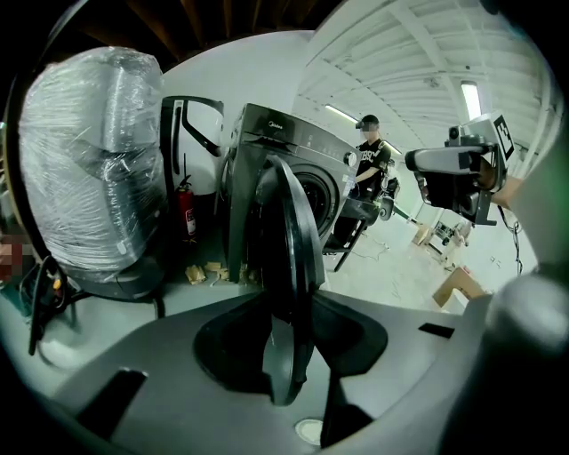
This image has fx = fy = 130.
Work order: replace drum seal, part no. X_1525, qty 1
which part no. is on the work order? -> X_1525
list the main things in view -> A front-loading washer, a plastic-wrapped bundle, a fire extinguisher, a person in a black cap, some cardboard, and black gripper parts up front.
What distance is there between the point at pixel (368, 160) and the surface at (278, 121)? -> about 1.162 m
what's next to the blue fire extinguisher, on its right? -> The extinguisher is red; the washing machine is to its right.
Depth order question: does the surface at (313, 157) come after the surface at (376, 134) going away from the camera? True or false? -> false
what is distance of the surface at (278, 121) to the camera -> about 0.369 m
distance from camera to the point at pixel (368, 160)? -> about 1.117 m
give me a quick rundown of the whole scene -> Fisheye view of a workshop-like room with a white ceiling and strip lights, with black gripper parts in the foreground. A dark front-loading washer stands in the middle, with a large plastic-wrapped bundle to its left. Someone in a black cap and dark T-shirt is behind it to the right, and there's some cardboard on the floor further right.
